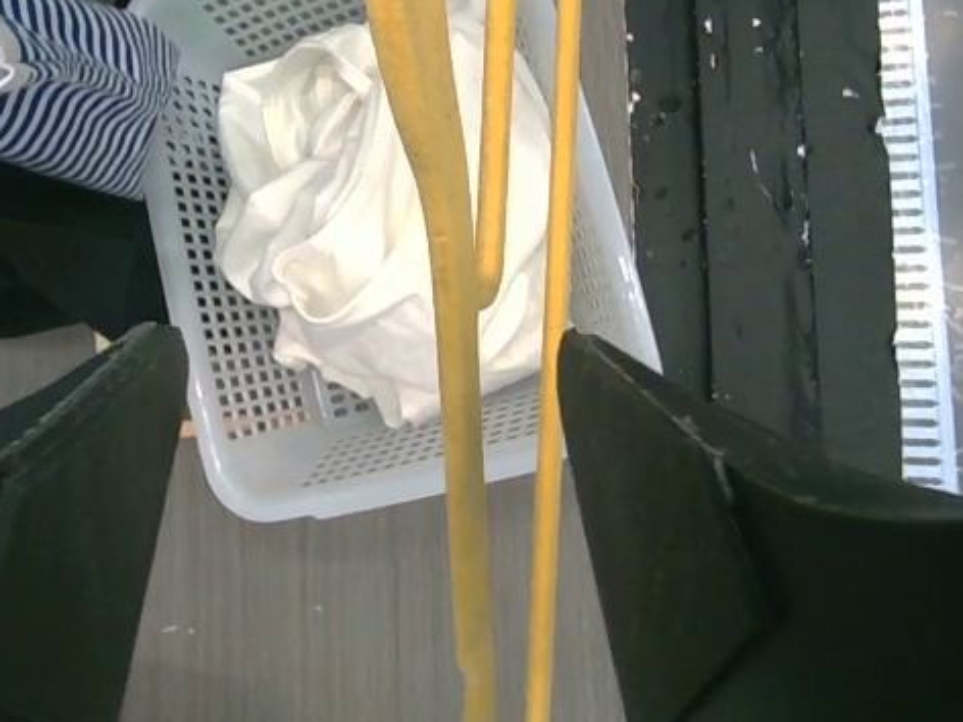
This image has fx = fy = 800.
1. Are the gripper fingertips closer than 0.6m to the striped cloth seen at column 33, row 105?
Yes.
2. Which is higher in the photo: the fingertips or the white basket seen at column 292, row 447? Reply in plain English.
In the photo, the fingertips appear higher than the white basket seen at column 292, row 447.
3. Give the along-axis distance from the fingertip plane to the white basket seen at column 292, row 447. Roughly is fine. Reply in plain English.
The remaining forward travel before the fingers are even with the white basket seen at column 292, row 447 is 15cm.
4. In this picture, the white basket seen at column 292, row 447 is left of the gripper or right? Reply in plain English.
The white basket seen at column 292, row 447 is positioned to the gripper's left.
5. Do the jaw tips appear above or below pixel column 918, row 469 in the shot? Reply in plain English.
In the shot, the jaw tips are above pixel column 918, row 469.
